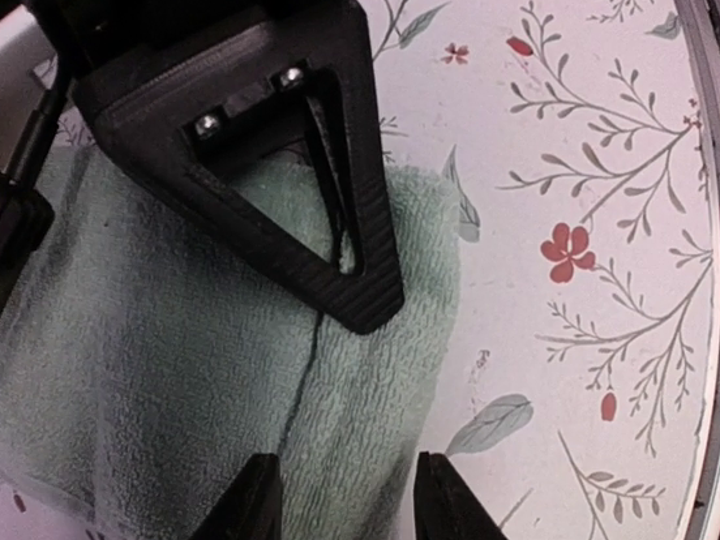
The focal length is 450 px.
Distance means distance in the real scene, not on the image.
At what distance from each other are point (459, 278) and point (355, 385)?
4.3 cm

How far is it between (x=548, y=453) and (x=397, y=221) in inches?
3.18

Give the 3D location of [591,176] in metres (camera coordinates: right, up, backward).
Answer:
(0.077, 0.030, -0.131)

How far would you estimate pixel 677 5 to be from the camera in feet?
0.469

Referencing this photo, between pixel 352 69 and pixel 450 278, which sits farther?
pixel 450 278

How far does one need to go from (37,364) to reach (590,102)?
215 mm

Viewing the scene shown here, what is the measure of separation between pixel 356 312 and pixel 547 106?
0.321 feet

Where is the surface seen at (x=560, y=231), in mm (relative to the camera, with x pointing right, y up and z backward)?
(62, 11, -129)

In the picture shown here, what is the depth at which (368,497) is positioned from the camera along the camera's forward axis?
105mm

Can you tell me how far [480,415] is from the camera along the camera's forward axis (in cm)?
12.0

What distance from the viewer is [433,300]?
0.118 m

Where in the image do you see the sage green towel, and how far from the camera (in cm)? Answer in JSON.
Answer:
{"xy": [155, 372], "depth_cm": 11.8}

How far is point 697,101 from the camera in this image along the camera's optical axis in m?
0.132

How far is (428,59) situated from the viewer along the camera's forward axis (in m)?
0.147

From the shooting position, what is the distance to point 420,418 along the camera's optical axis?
0.115m

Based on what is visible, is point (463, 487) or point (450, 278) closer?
point (463, 487)

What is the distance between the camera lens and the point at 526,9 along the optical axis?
0.486 feet

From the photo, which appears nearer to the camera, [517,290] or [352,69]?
[352,69]
